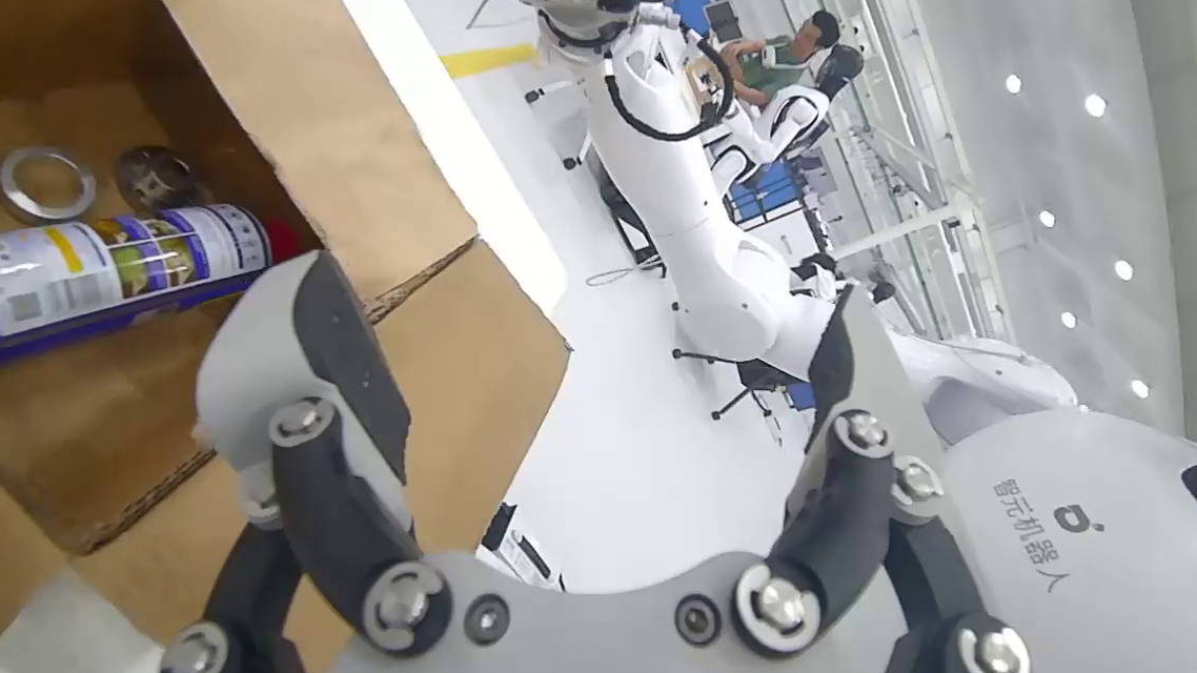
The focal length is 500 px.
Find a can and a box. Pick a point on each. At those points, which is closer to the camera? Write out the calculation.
Can: pixel (100, 284), depth ≈ 25.2 cm
Box: pixel (351, 131), depth ≈ 33.7 cm
Comparison: 25.2 < 33.7
Closer: can
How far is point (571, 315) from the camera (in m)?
2.21
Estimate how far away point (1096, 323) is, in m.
5.79
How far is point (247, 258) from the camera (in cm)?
32.8
